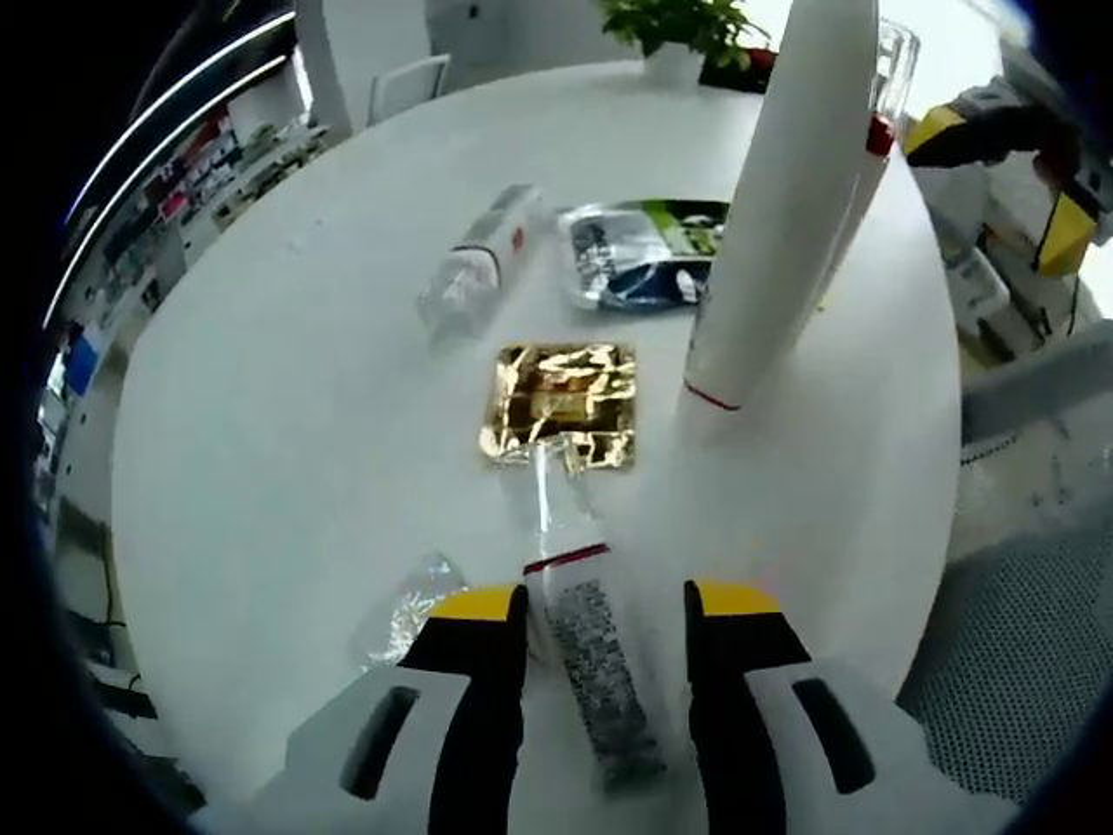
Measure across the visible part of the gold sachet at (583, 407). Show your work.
Physical span ≈ 6.4 cm
Endpoints: (491, 407), (635, 407)
Span in the image = 635 - 491 = 144 px
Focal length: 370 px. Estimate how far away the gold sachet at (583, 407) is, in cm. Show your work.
Distance = focal length × physical span / span in the image = 370 × 6.4 / 144 = 16.4 cm
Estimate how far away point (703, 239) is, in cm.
21.1
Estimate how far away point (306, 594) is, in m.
0.118
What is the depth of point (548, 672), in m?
0.110
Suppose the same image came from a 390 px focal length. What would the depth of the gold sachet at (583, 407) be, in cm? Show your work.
Distance = focal length × physical span / span in the image = 390 × 6.4 / 144 = 17.3 cm
